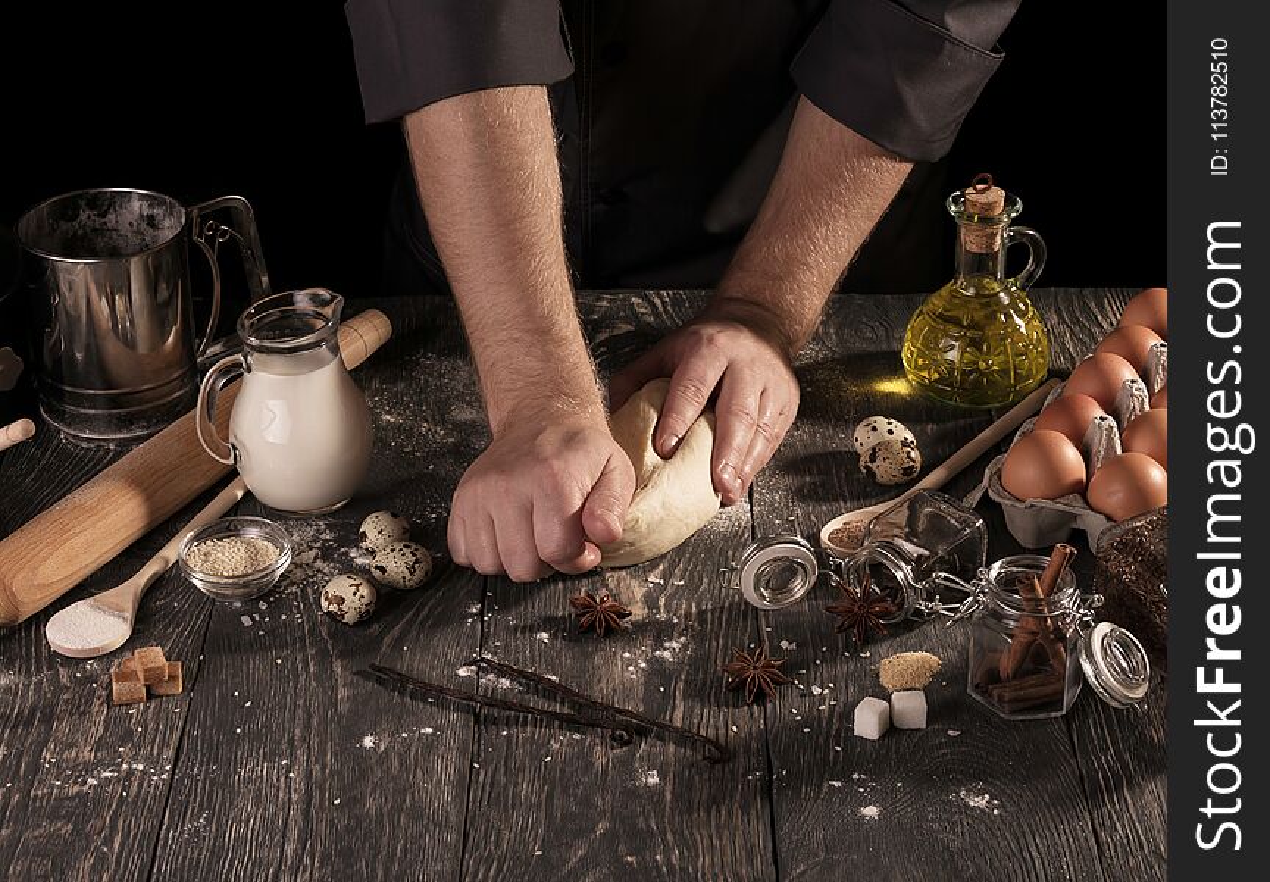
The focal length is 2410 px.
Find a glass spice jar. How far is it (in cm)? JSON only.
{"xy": [884, 557], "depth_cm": 131.3}
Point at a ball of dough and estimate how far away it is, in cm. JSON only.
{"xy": [662, 481], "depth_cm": 135.1}
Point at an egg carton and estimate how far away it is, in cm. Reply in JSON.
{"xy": [1072, 506], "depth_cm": 133.6}
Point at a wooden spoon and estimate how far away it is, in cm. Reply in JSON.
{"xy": [941, 471], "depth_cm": 141.1}
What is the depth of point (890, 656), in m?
1.288
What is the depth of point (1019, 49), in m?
1.943
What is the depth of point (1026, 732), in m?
1.241
